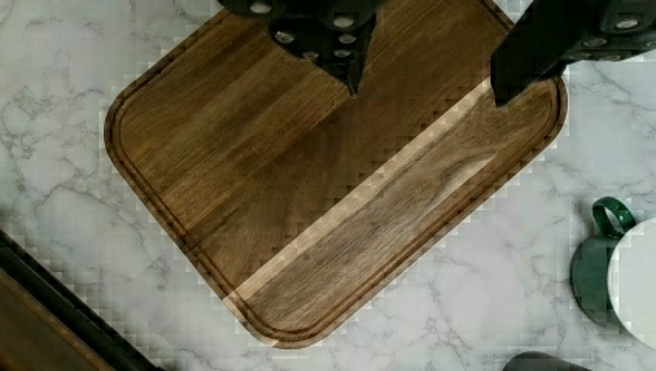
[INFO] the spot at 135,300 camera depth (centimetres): 47
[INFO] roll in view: No.
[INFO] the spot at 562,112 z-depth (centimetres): 48
